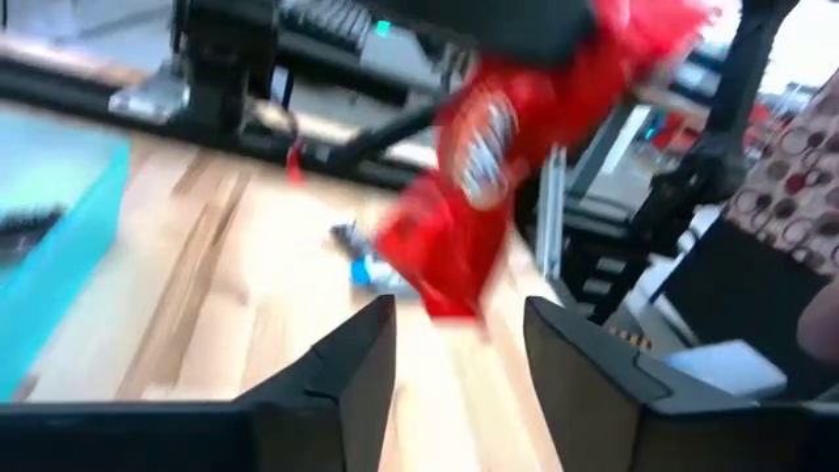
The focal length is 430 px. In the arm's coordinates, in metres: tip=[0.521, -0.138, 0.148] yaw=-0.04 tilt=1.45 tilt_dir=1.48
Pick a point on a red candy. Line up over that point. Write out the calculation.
Red candy: at (479, 171)
Where the gripper would land: (462, 313)
Offset right in the picture ~ -0.009 m (as if seen from straight overhead; perspective puts the point's pixel right of the landing spot)
Offset up in the picture ~ 0.009 m
Picture right, in the arm's axes = (cos(yaw), sin(yaw)) = (cos(-0.04), sin(-0.04)) = (0.999, -0.040)
Picture up, in the arm's axes = (-sin(yaw), cos(yaw)) = (0.040, 0.999)
Move = offset right * picture right + offset up * picture up = -0.009 * (0.999, -0.040) + 0.009 * (0.040, 0.999) = (-0.009, 0.009) m
Target = tip + move = (0.521, -0.138) + (-0.009, 0.009) = (0.512, -0.129) m
Distance to move = sqrt((-0.009)**2 + 0.009**2) = 0.013 m
Already lined up (within 0.02 m)? 0.013 < 0.02, so yes
